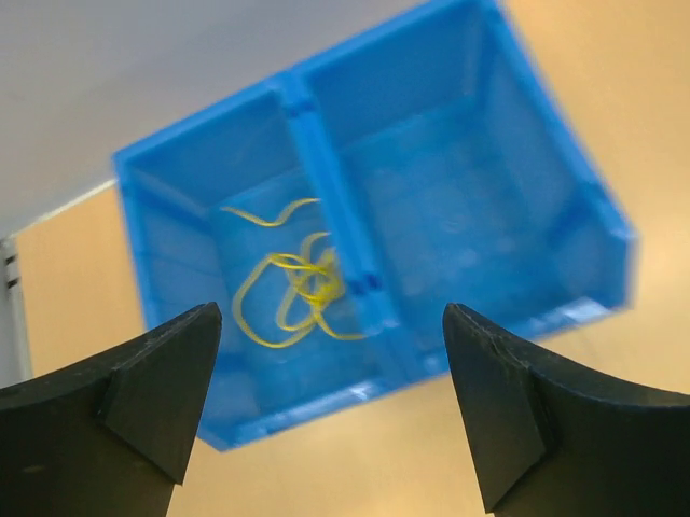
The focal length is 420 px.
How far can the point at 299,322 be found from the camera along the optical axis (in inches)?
14.71

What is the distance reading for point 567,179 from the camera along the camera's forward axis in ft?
0.843

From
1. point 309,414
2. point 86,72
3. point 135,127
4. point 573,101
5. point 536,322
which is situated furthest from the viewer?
point 135,127

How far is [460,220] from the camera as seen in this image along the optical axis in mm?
362

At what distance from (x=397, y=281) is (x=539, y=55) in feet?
0.799

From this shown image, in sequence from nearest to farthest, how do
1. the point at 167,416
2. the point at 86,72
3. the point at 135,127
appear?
the point at 167,416
the point at 86,72
the point at 135,127

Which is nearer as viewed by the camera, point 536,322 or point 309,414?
point 536,322

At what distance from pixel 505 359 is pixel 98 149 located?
1.497 ft

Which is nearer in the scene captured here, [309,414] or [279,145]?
[309,414]

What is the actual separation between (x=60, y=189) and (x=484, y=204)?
1.443 feet

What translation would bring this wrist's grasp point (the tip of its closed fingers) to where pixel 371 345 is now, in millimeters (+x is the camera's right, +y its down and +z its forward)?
(20, 33, 108)

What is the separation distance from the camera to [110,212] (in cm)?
45.6

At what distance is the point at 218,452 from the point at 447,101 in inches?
14.80

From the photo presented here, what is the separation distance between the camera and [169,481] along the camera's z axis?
108 mm

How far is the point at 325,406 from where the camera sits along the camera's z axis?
0.996 feet

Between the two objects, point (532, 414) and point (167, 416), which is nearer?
point (532, 414)

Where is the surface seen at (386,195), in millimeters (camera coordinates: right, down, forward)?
(35, -62, 381)

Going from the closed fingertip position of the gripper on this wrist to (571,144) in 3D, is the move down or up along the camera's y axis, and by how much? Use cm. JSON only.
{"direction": "up", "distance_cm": 8.7}

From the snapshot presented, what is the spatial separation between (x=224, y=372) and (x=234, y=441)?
2.14 inches

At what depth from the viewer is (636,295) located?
0.321 meters

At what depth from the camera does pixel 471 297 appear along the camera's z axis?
13.64 inches

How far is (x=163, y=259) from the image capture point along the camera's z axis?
32.1cm

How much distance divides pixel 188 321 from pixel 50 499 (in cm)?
5.8

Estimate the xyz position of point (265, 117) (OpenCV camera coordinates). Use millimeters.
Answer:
(-64, -114, 327)

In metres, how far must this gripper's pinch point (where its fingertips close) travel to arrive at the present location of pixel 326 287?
0.219

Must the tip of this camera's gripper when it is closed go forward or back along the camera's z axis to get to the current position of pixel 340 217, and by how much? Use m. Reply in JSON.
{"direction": "forward", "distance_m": 0.121}

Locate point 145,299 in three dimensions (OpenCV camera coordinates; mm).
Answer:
(-141, 24, 291)
